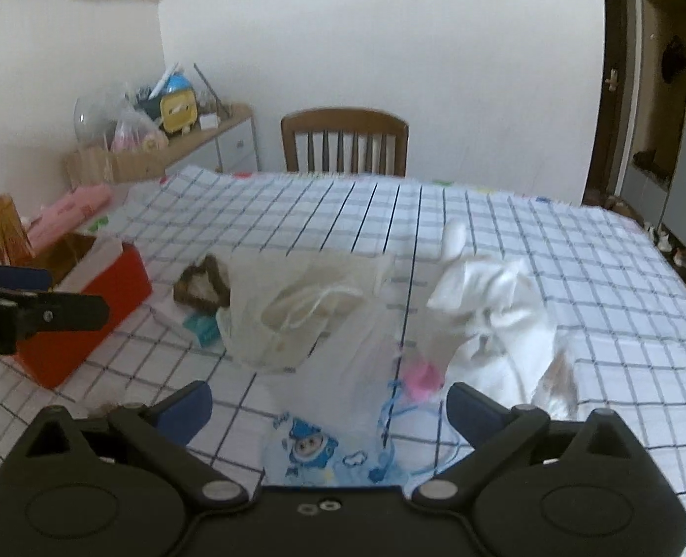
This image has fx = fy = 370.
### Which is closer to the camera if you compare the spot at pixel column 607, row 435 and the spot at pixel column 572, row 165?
The spot at pixel column 607, row 435.

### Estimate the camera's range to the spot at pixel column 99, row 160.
747 mm.

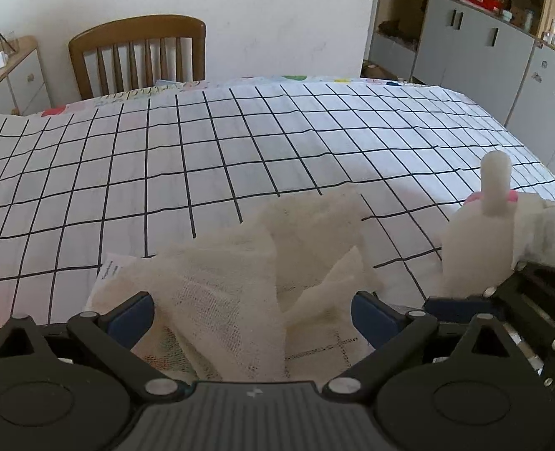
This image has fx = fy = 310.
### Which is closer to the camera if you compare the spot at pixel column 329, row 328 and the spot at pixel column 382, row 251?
The spot at pixel column 329, row 328.

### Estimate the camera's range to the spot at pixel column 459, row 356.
65 mm.

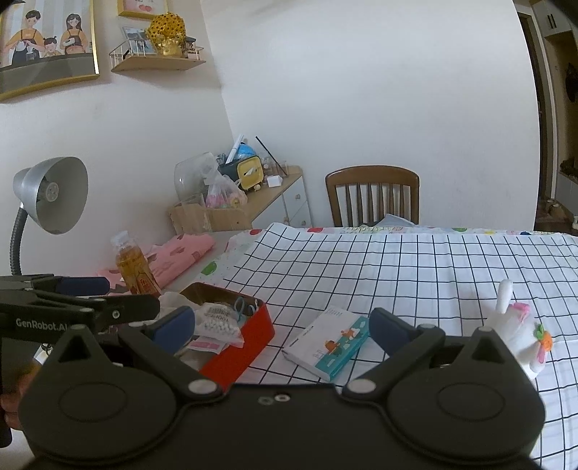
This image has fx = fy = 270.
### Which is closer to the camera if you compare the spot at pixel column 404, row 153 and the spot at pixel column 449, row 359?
The spot at pixel column 449, row 359.

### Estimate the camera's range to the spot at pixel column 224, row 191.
971 mm.

